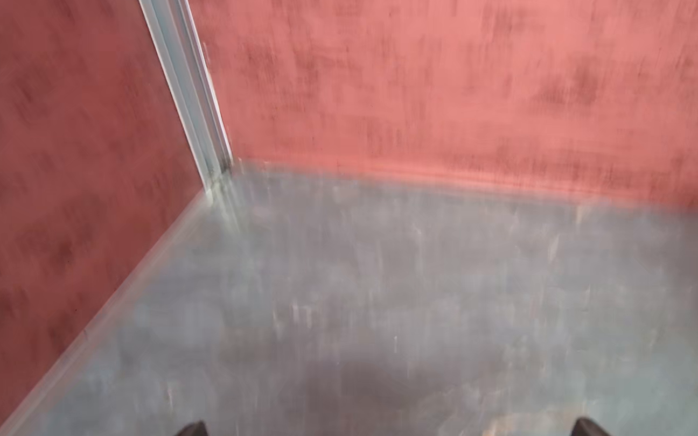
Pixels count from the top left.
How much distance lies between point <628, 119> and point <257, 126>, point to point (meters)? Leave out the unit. 0.444
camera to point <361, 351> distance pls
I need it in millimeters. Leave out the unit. 290
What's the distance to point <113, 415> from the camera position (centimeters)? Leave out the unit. 26.8
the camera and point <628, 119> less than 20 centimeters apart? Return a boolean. false
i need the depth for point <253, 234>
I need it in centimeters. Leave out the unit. 40.2
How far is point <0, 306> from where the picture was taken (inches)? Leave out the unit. 12.0
